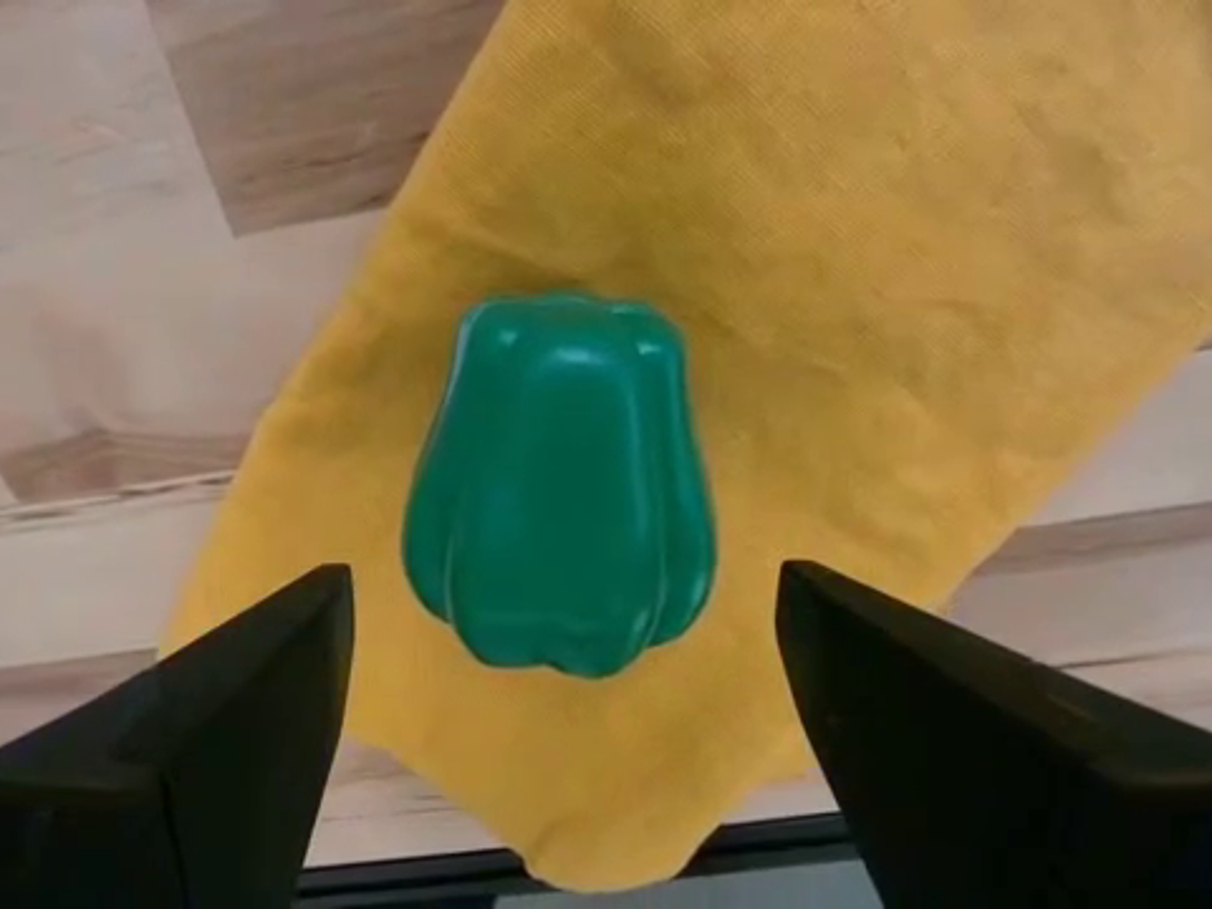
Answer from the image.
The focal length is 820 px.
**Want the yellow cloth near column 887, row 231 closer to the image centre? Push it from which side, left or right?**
Right

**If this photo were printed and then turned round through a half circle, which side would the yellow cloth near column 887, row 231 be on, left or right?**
Left

